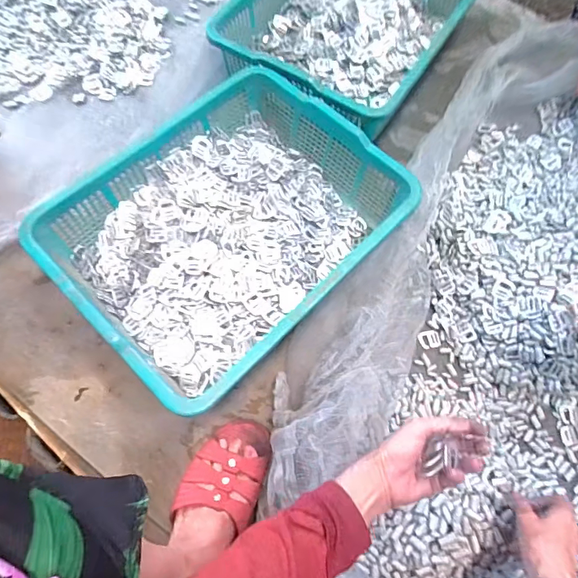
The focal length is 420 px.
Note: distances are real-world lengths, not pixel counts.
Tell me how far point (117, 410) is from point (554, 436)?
62.9 centimetres

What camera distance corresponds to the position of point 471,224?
2.290 ft

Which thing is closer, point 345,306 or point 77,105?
point 345,306

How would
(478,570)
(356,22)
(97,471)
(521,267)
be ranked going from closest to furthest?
(478,570) < (97,471) < (521,267) < (356,22)

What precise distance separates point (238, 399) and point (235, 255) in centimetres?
21.0

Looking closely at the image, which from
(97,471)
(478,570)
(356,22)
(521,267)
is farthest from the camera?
(356,22)

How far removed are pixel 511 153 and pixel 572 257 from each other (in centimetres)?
26.2

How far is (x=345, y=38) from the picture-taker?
0.851 meters

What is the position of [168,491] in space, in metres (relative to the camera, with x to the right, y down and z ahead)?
(-0.160, 0.269, 0.563)

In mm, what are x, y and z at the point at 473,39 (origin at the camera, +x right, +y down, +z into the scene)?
(411, -556, 946)

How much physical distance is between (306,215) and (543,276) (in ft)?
1.200

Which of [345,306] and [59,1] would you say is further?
[59,1]

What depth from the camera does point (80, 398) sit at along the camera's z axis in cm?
61.0

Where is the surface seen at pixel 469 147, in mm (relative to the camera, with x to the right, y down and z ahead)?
(344, -270, 806)

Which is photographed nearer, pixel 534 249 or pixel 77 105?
pixel 534 249

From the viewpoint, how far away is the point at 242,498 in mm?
528

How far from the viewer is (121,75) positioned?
2.847ft

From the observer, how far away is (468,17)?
0.986 meters

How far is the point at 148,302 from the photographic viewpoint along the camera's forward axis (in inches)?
24.48

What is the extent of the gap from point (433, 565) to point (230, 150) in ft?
2.147

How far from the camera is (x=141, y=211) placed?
0.673 m

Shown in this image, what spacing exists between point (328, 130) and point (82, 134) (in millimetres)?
484

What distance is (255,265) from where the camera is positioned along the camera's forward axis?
0.617 metres
